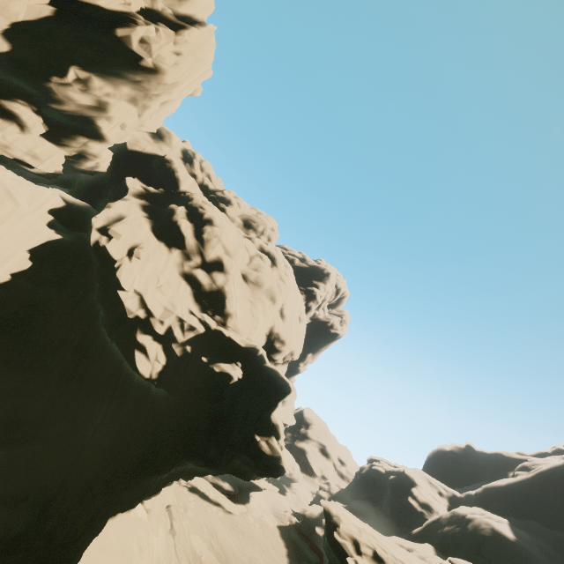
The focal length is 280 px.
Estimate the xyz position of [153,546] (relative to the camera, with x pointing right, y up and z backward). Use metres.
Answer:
(-13.68, -28.26, -30.09)

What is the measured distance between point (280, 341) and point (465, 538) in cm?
3431

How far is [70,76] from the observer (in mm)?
20203

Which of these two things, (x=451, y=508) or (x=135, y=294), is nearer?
(x=135, y=294)

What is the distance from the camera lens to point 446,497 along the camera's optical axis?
160 ft

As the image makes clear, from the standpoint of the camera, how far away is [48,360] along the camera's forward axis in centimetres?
1555

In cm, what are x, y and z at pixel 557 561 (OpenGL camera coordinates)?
(3207, -3259, -3284)

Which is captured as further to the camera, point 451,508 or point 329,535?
point 451,508

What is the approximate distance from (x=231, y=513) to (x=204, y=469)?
30.4 meters

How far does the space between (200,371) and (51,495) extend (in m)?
9.09

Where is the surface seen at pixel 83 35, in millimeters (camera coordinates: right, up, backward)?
(-12927, 16022, -18344)

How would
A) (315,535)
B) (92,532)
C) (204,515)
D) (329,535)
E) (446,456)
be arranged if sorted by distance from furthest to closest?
1. (446,456)
2. (315,535)
3. (204,515)
4. (329,535)
5. (92,532)

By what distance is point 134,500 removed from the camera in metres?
17.6

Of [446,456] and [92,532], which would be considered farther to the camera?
[446,456]

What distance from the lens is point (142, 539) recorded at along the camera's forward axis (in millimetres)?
27297

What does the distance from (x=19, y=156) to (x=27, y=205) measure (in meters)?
11.6

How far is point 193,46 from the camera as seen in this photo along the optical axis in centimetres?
2216

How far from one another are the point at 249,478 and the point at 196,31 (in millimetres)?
33859

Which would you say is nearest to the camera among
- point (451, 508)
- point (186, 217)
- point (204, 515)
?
point (186, 217)

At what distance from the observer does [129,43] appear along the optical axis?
754 inches

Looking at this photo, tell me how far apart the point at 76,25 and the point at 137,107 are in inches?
308

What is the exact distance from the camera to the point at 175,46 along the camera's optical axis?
70.2ft

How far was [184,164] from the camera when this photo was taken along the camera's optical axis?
1665 inches
